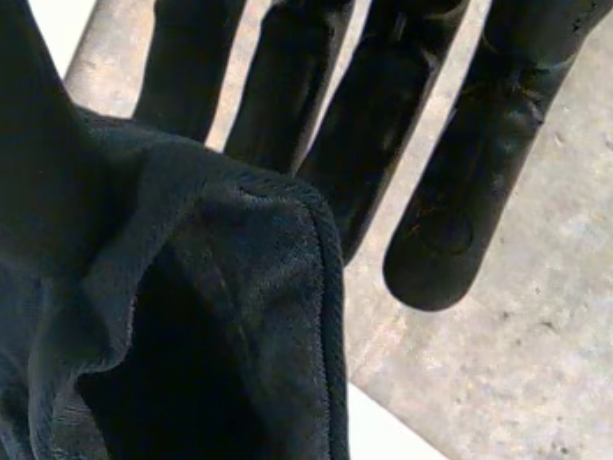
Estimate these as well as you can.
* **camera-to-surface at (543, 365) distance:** 68 cm.
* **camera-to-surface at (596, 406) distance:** 66 cm.
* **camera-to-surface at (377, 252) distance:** 76 cm.
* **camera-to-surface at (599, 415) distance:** 66 cm.
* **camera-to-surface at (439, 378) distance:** 72 cm.
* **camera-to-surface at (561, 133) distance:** 69 cm.
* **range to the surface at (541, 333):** 68 cm.
